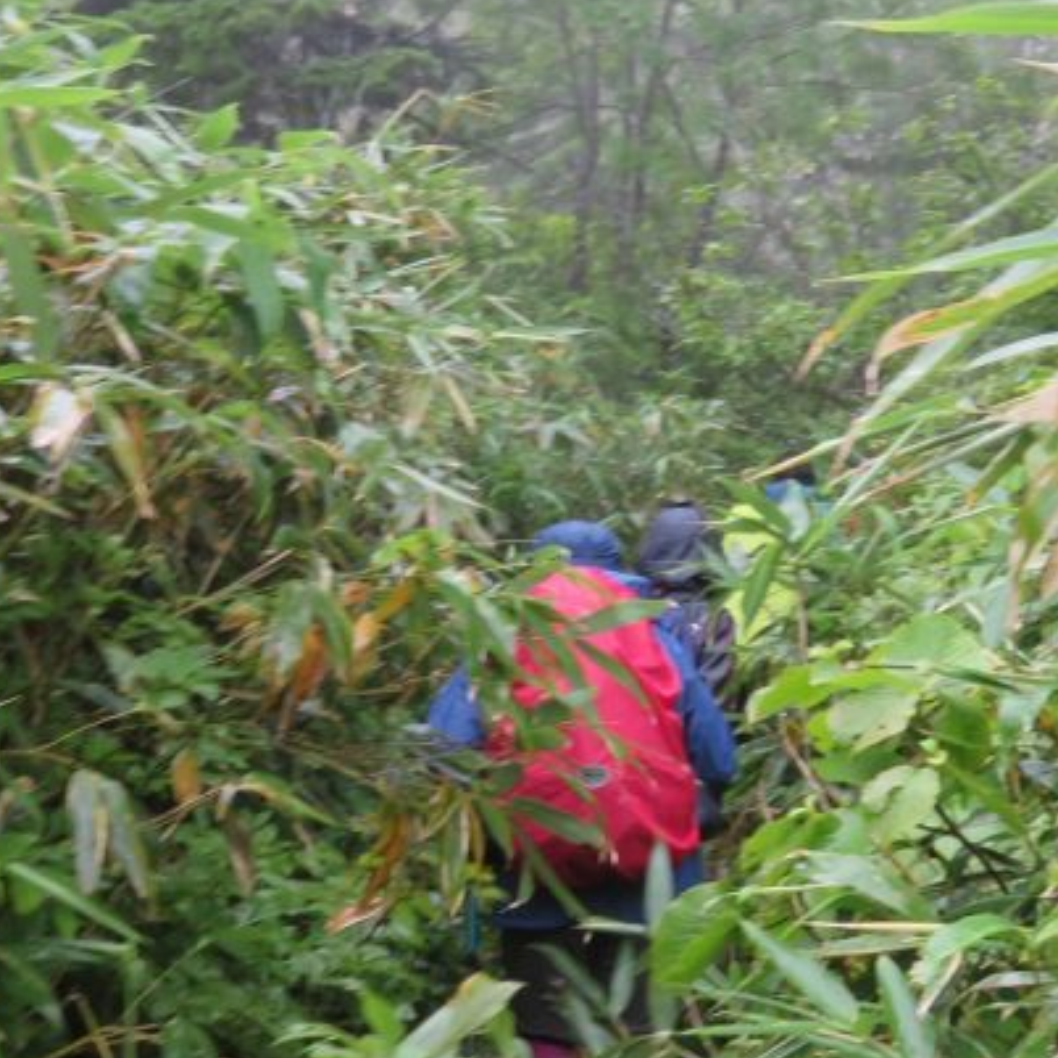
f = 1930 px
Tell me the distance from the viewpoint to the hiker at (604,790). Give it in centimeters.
373.7 cm.

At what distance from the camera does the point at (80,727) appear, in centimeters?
250.0 cm.

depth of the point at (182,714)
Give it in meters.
2.632 m.

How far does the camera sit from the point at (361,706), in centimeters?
296.3 cm.

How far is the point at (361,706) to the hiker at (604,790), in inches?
35.0 in.

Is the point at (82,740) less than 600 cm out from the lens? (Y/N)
Y.

